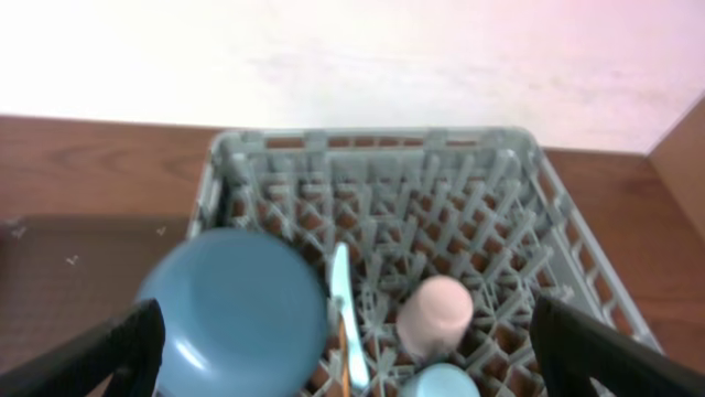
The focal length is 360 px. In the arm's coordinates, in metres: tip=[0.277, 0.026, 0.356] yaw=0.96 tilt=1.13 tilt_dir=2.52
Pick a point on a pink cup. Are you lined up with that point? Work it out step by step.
Pink cup: at (434, 318)
Where the gripper would land if it went straight down: below the picture
Offset right in the picture ≈ 0.092 m
Offset up in the picture ≈ 0.105 m
Picture right, in the arm's axes = (cos(yaw), sin(yaw)) = (cos(0.96), sin(0.96)) = (0.574, 0.819)
Picture up, in the arm's axes = (-sin(yaw), cos(yaw)) = (-0.819, 0.574)
Move = offset right · picture right + offset up · picture up = 0.092 · (0.574, 0.819) + 0.105 · (-0.819, 0.574) = (-0.033, 0.136) m
Target = tip + move = (0.277, 0.026) + (-0.033, 0.136) = (0.244, 0.162) m
Distance to move = √((-0.033)² + 0.136²) = 0.140 m
Lined up (within 0.02 m)? 0.140 ≥ 0.02, so no
